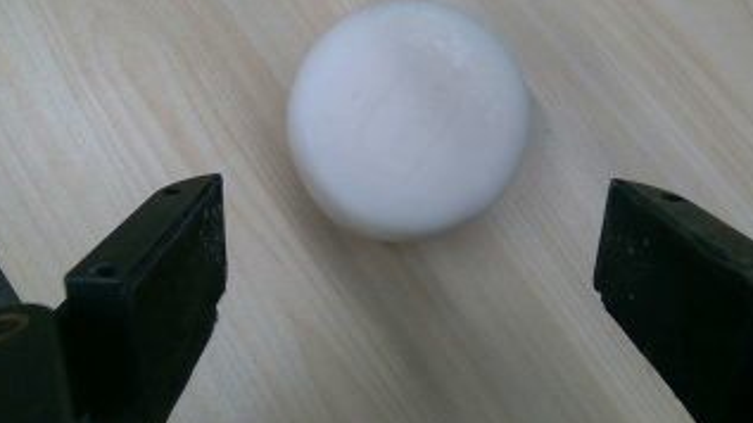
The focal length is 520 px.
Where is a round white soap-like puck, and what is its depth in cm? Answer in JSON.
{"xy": [407, 117], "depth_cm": 13.1}
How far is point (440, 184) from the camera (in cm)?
12.9
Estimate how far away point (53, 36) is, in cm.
16.9
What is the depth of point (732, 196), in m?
0.167
